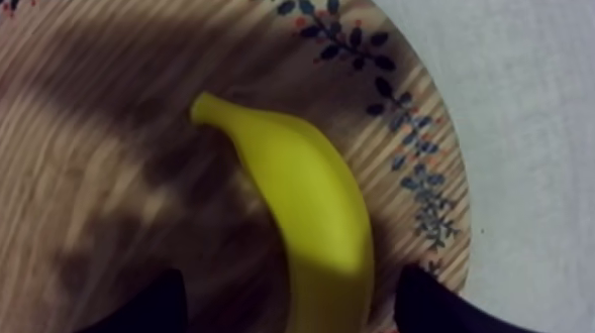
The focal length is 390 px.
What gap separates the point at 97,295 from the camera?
171 millimetres

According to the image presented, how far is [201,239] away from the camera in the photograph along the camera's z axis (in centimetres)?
17.0

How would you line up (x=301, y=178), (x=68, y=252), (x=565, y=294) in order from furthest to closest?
(x=565, y=294) → (x=68, y=252) → (x=301, y=178)

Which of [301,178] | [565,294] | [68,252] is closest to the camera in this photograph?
[301,178]

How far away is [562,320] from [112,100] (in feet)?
0.949

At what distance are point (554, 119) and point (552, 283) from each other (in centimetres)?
9.8

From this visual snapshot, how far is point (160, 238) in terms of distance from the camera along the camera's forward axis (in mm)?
169

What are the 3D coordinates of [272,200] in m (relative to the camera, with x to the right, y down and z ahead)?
(-0.010, 0.013, 0.149)

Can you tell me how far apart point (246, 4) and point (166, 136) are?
66 mm

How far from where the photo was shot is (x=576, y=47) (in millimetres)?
174

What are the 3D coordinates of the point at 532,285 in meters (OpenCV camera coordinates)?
(0.138, 0.069, 0.190)

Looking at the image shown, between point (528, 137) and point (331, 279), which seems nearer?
point (331, 279)

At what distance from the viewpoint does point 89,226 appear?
0.543 feet

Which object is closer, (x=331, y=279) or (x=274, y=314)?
(x=331, y=279)

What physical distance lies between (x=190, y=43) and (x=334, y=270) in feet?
0.363

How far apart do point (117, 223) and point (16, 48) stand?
3.99 inches

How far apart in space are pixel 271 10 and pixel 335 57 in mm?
33

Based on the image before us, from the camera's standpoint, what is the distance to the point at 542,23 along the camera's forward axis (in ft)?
0.558

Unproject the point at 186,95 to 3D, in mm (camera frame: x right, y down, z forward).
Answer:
(-47, -30, 160)

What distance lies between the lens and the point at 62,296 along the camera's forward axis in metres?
0.169

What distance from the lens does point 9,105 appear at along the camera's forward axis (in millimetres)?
153

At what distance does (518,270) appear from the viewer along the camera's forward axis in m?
0.188

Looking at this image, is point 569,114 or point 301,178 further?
point 569,114
